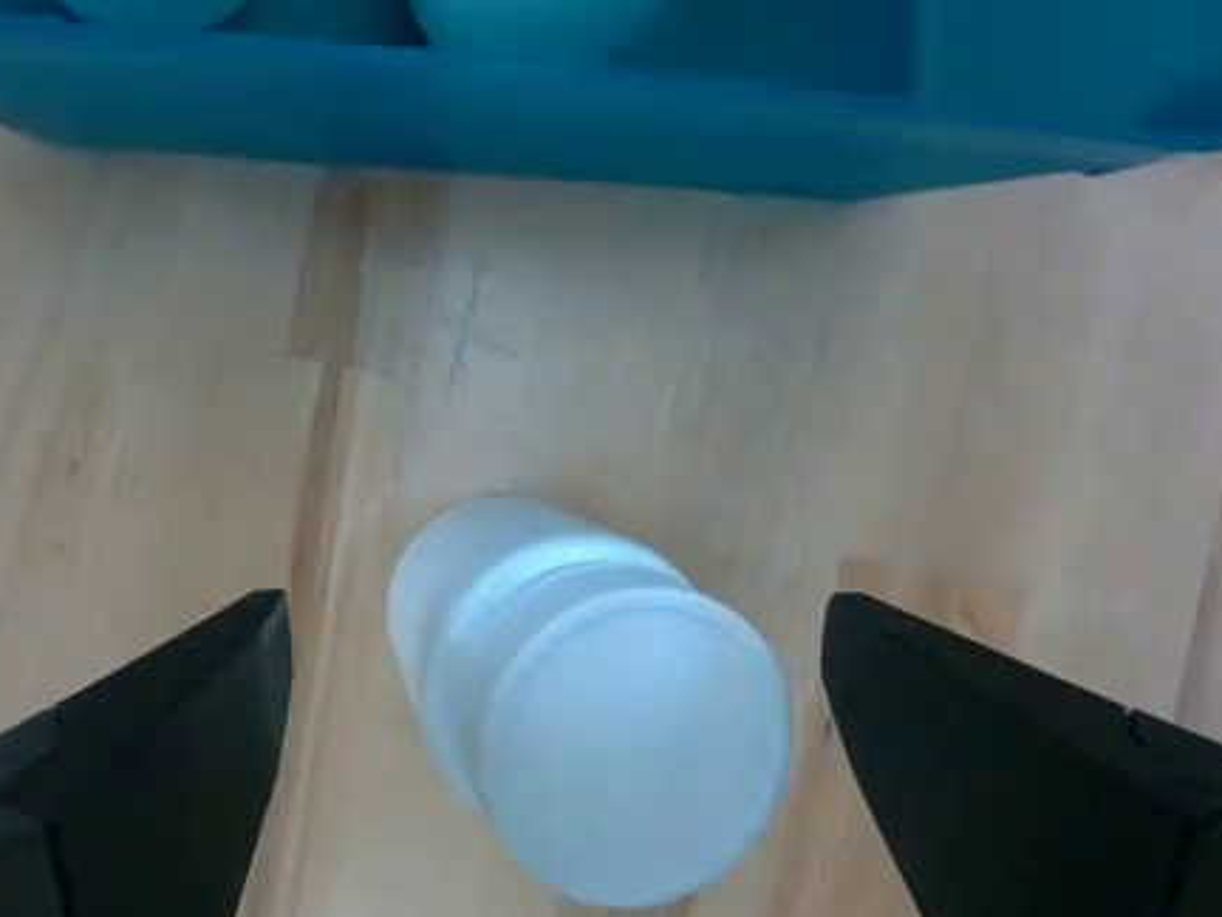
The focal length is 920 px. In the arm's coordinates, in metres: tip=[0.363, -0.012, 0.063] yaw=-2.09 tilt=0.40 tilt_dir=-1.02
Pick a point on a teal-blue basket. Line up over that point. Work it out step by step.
Teal-blue basket: pixel (1059, 49)
Going straight down, the gripper lands at: (565, 632)
Offset right in the picture ≈ 0.091 m
Offset up in the picture ≈ 0.087 m
Picture right, in the arm's axes = (cos(yaw), sin(yaw)) = (cos(-2.09), sin(-2.09)) = (-0.496, -0.868)
Picture up, in the arm's axes = (-sin(yaw), cos(yaw)) = (0.868, -0.496)
Move = offset right × picture right + offset up × picture up = 0.091 × (-0.496, -0.868) + 0.087 × (0.868, -0.496) = (0.030, -0.122) m
New position = tip + move = (0.363, -0.012) + (0.030, -0.122) = (0.393, -0.134) m
Distance to move = √(0.030² + (-0.122)²) = 0.126 m
Already lined up (within 0.02 m)? 0.126 ≥ 0.02, so no
